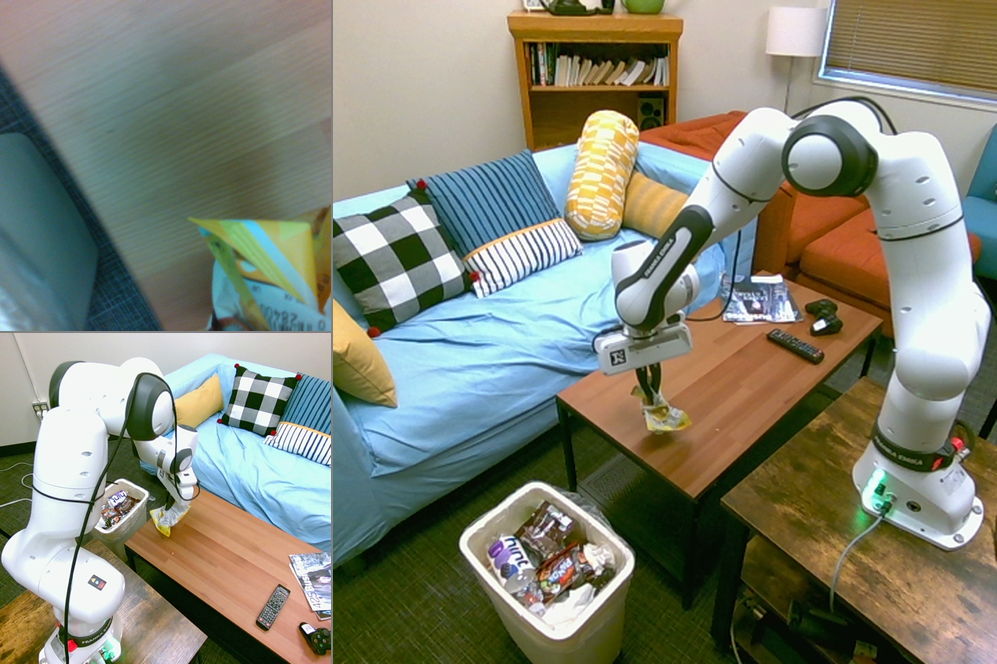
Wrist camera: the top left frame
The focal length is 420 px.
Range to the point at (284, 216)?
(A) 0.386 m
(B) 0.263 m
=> (B) 0.263 m
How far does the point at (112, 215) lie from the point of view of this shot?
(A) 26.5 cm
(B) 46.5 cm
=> (A) 26.5 cm
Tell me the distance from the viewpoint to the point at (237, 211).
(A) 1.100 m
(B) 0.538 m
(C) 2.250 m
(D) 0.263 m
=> (D) 0.263 m
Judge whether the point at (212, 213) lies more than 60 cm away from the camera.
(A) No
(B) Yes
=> (A) No
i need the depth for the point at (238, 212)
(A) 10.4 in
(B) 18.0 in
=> (A) 10.4 in
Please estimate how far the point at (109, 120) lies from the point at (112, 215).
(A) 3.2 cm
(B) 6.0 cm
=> (B) 6.0 cm
